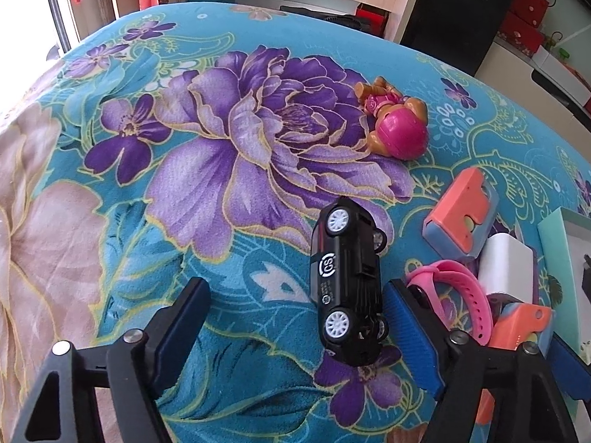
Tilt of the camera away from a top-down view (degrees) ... 28
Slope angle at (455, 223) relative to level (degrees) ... 1
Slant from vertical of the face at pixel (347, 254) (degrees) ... 84
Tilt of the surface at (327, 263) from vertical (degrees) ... 32
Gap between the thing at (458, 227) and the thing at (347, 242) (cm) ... 4.2
